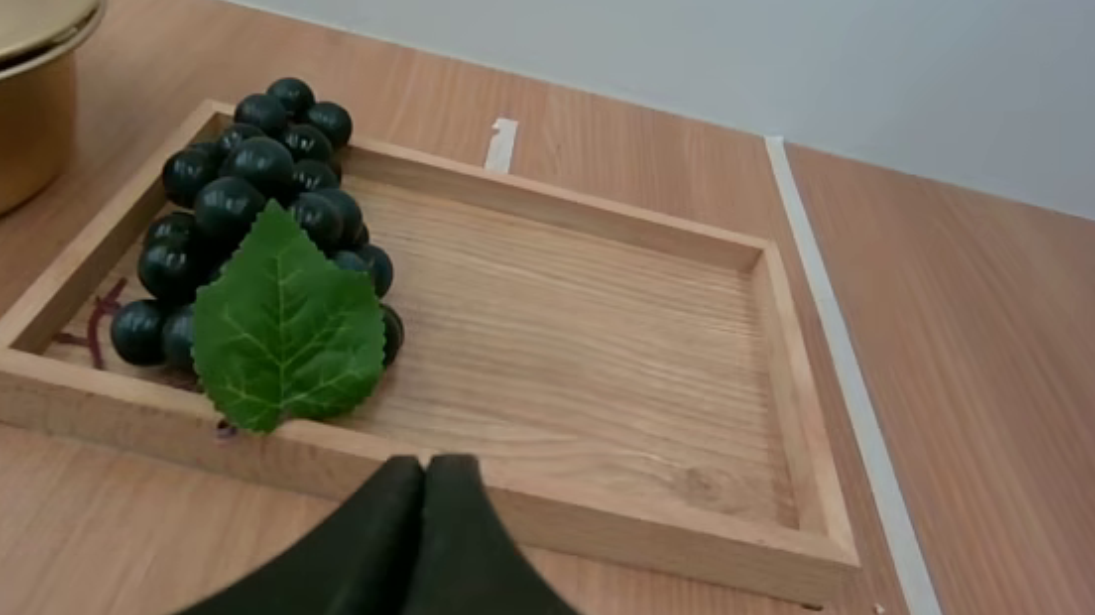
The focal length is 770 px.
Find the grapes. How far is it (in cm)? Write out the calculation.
Position in the image: (254, 211)
Opposite edges: (205, 233), (247, 183)
Apparent span = √((247 - 205)² + (233 - 183)²) = 65 px
True span ≈ 1.9 cm
Depth = focal length × true span / apparent span = 770 × 1.9 / 65 = 22.5 cm
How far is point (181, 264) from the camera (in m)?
0.23
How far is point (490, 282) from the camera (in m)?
0.31
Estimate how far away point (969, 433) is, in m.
0.31
